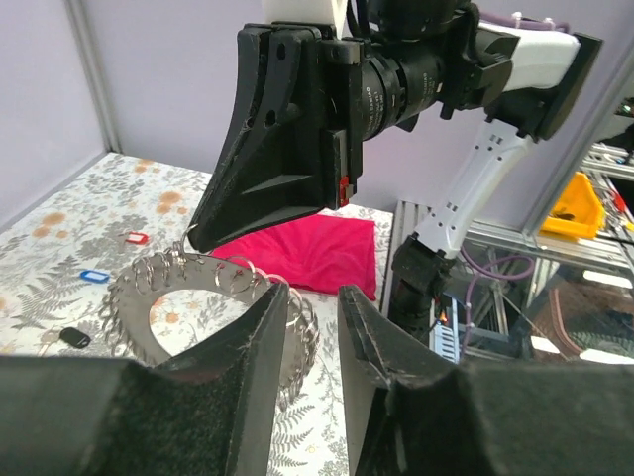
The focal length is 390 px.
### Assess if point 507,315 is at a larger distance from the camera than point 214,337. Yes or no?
Yes

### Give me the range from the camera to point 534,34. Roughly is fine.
14 in

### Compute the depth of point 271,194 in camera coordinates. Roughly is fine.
9 in

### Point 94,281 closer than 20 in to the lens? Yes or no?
No

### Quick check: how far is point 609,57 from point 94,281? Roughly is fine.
37 in

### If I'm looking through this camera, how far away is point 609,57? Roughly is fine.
25 in

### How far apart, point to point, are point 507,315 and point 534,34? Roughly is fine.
19 in

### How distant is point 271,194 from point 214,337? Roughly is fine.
6 in

